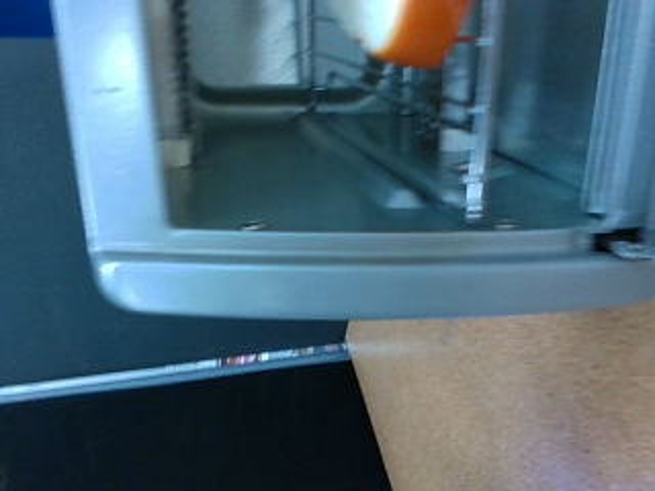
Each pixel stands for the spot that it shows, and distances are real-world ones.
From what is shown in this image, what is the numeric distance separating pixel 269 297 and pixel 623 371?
22.5 centimetres

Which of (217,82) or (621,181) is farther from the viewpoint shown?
(217,82)

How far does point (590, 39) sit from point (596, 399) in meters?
0.21

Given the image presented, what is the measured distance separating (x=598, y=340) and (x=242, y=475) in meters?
0.48

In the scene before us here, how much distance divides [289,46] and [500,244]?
0.23m

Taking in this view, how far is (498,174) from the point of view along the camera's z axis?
0.837ft

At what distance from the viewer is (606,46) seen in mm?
187

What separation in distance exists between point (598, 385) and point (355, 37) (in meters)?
0.24

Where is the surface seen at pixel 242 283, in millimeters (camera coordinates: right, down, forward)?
(-28, 12, 185)

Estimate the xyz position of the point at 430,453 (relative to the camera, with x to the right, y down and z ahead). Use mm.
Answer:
(86, 194, 585)

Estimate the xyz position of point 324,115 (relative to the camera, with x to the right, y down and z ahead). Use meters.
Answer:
(-0.008, -0.077, 0.374)

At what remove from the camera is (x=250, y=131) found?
0.33 metres

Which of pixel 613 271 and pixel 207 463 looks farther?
pixel 207 463

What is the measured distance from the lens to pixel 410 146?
299 millimetres

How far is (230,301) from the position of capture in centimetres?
18.6

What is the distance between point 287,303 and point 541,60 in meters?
0.15

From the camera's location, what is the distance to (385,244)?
0.620 feet

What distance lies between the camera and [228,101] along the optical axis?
1.214ft

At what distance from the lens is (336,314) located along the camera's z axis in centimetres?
18.9

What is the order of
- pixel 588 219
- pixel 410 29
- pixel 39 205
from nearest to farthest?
pixel 410 29 < pixel 588 219 < pixel 39 205

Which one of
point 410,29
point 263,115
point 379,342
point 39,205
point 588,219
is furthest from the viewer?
point 379,342

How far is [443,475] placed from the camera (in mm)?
562

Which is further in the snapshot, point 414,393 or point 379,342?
point 379,342
